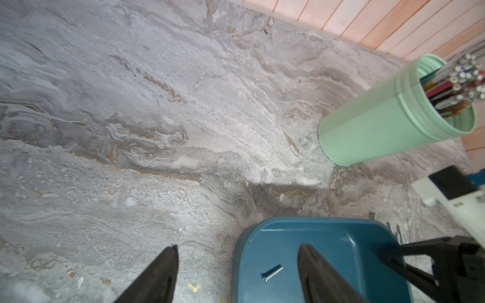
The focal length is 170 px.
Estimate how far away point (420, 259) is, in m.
0.330
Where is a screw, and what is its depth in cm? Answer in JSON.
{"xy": [276, 270], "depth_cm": 23.8}
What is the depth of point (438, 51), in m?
0.501
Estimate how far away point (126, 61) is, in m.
0.253
